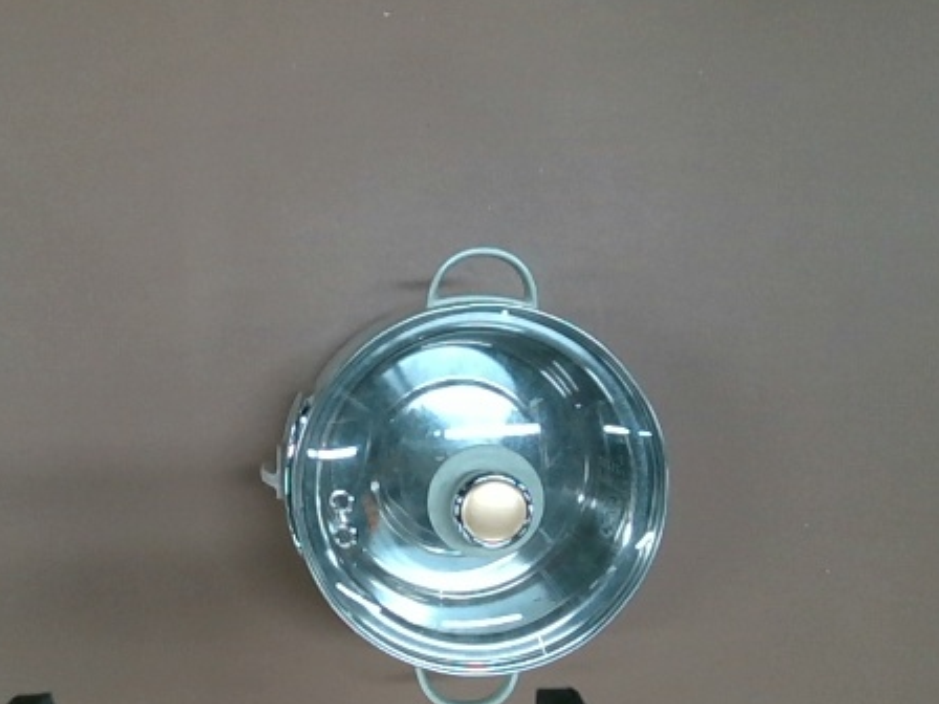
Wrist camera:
> Set the gripper width for the pot: how wide is it?
A: 0.450 m B: 0.240 m
B
> Looking at this photo, what's the depth of the pot?
A: 0.240 m B: 0.474 m
B
